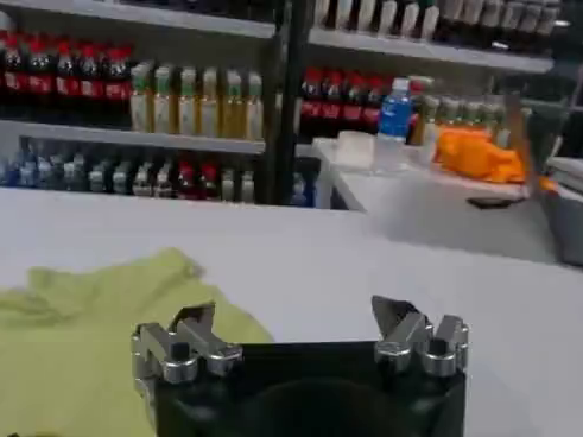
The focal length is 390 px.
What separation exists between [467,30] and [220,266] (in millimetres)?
1324

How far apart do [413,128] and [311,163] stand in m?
0.38

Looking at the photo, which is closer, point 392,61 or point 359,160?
point 359,160

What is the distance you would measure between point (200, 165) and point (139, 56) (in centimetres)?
47.3

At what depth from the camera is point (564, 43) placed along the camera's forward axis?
4.480 ft

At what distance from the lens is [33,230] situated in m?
0.47

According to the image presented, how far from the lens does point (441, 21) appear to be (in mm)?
1315

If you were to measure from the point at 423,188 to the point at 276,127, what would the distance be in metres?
0.55

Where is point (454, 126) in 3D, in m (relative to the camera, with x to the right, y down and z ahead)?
(0.583, -0.329, 1.418)

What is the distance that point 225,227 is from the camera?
21.53 inches

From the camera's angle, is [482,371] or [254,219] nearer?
[482,371]

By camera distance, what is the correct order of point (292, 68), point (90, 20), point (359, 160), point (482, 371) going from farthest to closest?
point (90, 20) → point (292, 68) → point (359, 160) → point (482, 371)

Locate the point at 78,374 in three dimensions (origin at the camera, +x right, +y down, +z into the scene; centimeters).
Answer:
(-15.4, 11.3, 27.9)

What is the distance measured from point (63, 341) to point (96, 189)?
1127 mm

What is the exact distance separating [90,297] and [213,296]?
0.11m

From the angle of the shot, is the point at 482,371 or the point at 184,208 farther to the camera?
the point at 184,208

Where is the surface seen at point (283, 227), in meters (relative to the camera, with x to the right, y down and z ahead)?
(-0.012, 0.013, 0.571)

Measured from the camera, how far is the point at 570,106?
134.7cm

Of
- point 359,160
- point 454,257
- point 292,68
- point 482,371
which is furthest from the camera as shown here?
point 292,68

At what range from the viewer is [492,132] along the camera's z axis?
4.744 ft

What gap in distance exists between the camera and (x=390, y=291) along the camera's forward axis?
1.445ft

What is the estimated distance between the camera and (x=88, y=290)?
1.218ft

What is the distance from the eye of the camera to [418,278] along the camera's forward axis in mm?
477
